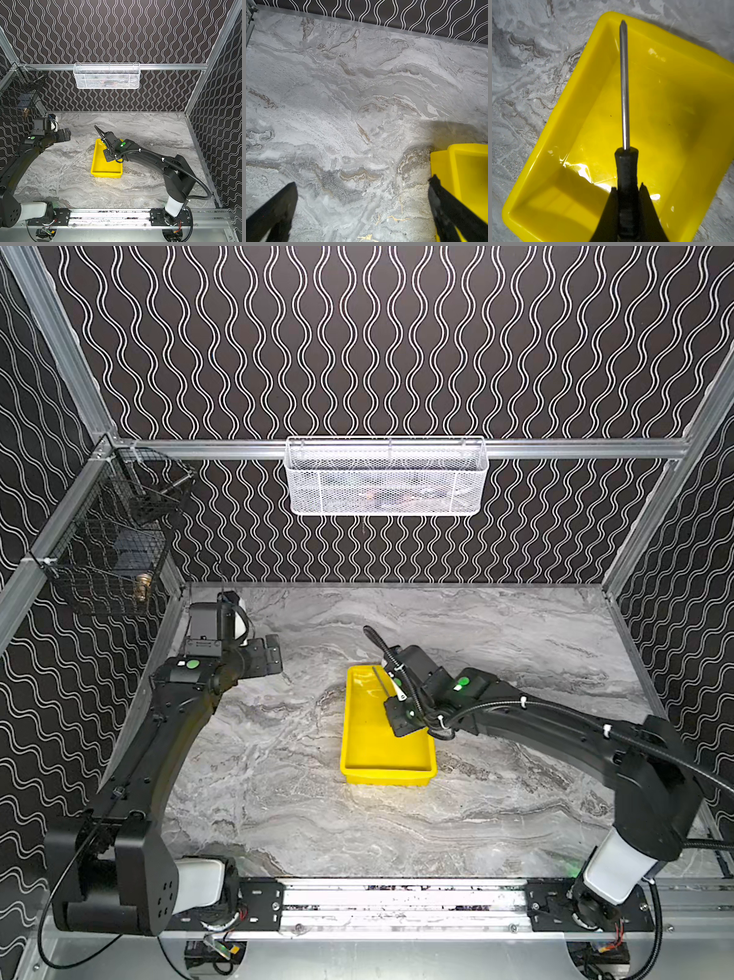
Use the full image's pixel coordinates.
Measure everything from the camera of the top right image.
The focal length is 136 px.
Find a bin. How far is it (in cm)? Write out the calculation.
Location: (573, 100)
Endpoints: (551, 113), (714, 196)
Span in pixels = √((714 − 551)² + (196 − 113)²) = 183 px
Actual span ≈ 19.3 cm
Distance = focal length × actual span / span in pixels = 136 × 19.3 / 183 = 14.3 cm
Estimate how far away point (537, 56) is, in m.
0.238
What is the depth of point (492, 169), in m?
0.228
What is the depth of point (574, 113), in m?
0.175
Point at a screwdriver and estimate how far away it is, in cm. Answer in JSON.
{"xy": [625, 117], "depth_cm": 9.1}
